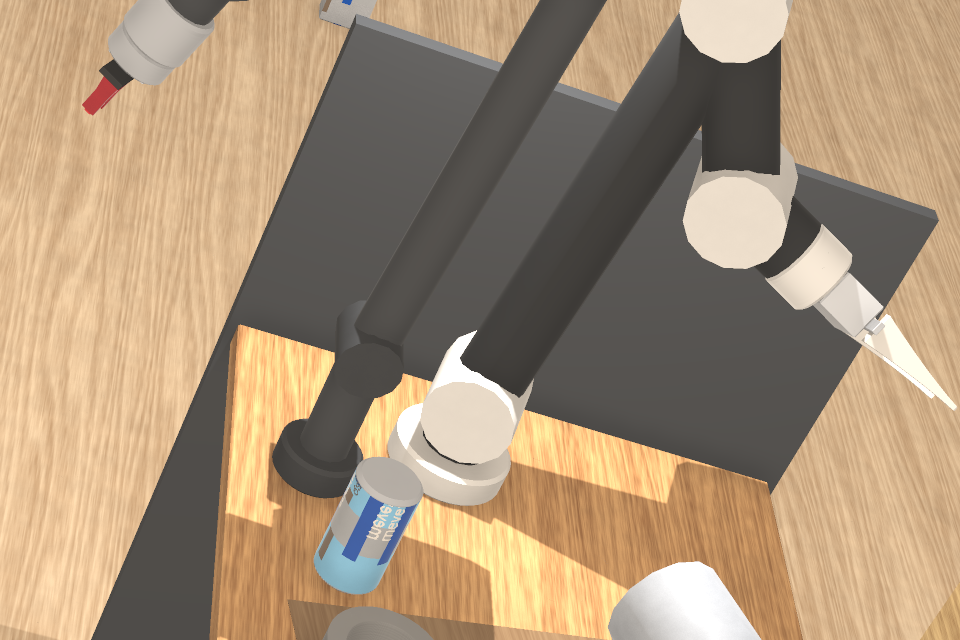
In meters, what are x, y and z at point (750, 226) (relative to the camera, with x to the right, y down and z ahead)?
(0.248, -0.086, 2.152)

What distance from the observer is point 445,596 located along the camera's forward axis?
2246 millimetres

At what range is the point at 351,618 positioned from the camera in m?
2.092

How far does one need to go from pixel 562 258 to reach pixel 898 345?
0.324 metres

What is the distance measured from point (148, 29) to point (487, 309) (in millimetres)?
602

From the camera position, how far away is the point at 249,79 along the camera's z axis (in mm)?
4640

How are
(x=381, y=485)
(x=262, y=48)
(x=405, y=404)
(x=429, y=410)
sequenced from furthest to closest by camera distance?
(x=262, y=48)
(x=405, y=404)
(x=429, y=410)
(x=381, y=485)

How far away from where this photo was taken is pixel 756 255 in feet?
7.104

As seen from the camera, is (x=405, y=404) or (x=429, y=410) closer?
(x=429, y=410)

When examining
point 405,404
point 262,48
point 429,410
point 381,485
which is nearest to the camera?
point 381,485

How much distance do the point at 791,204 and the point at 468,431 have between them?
0.396m

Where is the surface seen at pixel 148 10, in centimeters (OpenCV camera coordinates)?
(-28.1, -26.3, 199.4)

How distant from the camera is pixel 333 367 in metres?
2.242

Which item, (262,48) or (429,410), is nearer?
(429,410)

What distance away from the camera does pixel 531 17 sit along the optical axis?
2034 millimetres

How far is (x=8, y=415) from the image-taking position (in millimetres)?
3552

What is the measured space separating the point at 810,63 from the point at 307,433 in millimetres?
3723

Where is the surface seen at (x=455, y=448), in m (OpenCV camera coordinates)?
(-0.024, 0.128, 2.333)

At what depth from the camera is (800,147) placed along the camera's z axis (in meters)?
5.388

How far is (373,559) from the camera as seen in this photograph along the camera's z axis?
2.166 m

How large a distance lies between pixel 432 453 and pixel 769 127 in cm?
49.4

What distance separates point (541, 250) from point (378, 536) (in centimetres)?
31.7
